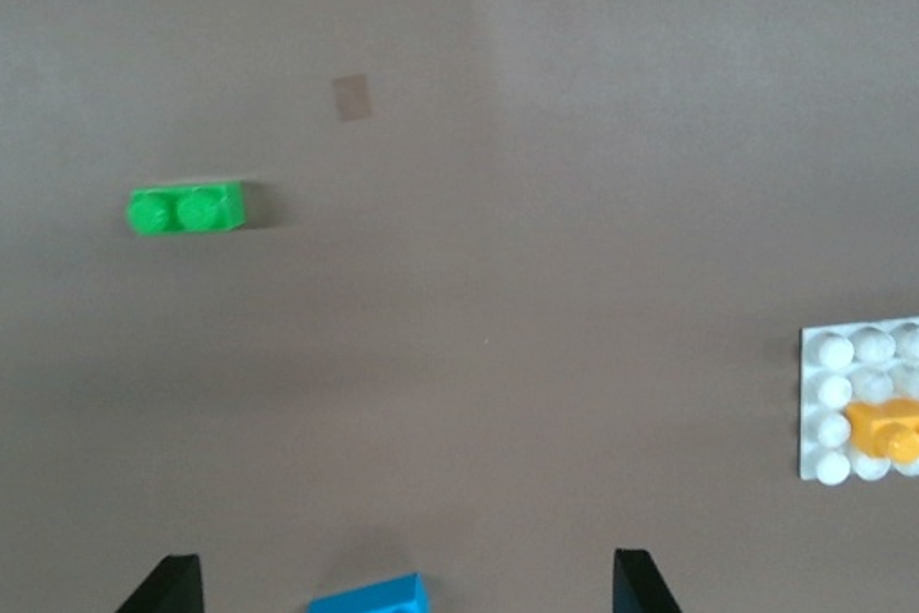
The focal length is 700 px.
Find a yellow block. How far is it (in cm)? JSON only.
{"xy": [898, 429], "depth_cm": 50.2}
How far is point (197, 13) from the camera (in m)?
0.471
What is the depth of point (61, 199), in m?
0.497
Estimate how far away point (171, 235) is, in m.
0.505
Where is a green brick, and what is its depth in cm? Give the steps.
Position in the image: (192, 208)
Edges: (127, 213), (243, 205)
Apparent span = √((243 - 127)² + (213 - 205)²) = 116 px
Real span ≈ 7.4 cm
Depth = focal length × real span / apparent span = 700 × 7.4 / 116 = 44.7 cm
